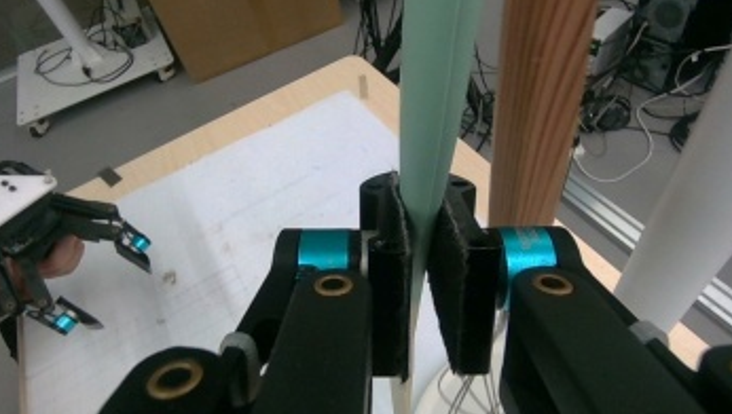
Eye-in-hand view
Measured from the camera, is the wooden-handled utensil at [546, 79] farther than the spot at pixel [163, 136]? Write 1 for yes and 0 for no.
0
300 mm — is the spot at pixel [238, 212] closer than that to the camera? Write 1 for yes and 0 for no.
0
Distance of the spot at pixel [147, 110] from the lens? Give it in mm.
1892
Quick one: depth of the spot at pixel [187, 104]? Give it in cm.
187.6
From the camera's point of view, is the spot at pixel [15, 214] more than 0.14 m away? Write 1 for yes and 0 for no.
1
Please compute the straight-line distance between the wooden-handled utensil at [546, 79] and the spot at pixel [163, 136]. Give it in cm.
188.6
